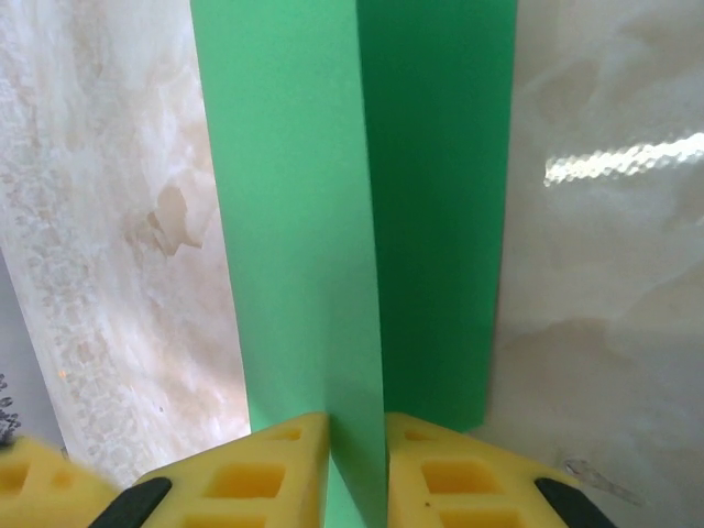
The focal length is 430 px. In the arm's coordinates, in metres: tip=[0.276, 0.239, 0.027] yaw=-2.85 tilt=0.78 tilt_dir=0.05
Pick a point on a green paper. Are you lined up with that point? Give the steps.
Green paper: at (436, 57)
Where the gripper would land if it went straight down: (355, 432)
Gap right in the image ~ 0.013 m
Gap up in the image ~ 0.072 m
Image right, in the arm's axes = (cos(yaw), sin(yaw)) = (cos(-2.85), sin(-2.85)) = (-0.958, -0.287)
Image up, in the arm's axes = (-sin(yaw), cos(yaw)) = (0.287, -0.958)
Move = gap right * image right + gap up * image up = 0.013 * (-0.958, -0.287) + 0.072 * (0.287, -0.958) = (0.008, -0.073) m
Goal = tip + move = (0.276, 0.239) + (0.008, -0.073) = (0.284, 0.166) m
Length of the move = sqrt(0.008**2 + (-0.073)**2) = 0.073 m
Lined up (within 0.02 m)? 0.073 >= 0.02, so no
